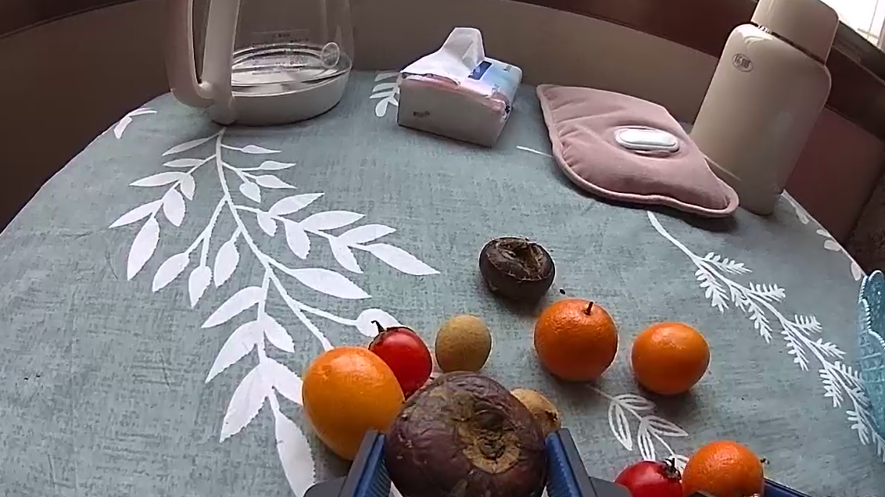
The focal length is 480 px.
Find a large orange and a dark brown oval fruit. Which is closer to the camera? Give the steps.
Large orange: at (352, 395), depth ≈ 16.4 cm
Dark brown oval fruit: at (465, 451), depth ≈ 10.8 cm
Compare the depths: 10.8 < 16.4
Answer: dark brown oval fruit
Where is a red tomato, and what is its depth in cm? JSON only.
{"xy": [657, 489], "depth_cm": 16.7}
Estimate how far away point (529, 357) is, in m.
0.236
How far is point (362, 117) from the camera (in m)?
0.409
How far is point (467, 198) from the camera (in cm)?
32.1
